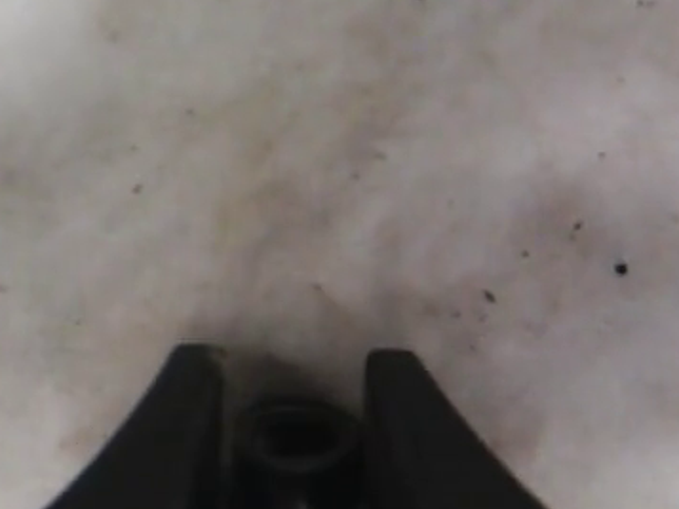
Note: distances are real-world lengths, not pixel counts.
I'm wondering how far the point at (301,452) is from the point at (328,295).
Answer:
0.8 in
At what distance from the camera does the point at (301,452) appear?
Answer:
4.6 in
Give the depth of the point at (217,473) relative to the camera.
Answer:
4.1 in
what is distance of the point at (362,14) to the camera
Answer:
4.3 in
Checking: how far is the point at (276,253) from my camera right now?
Answer:
4.7 in
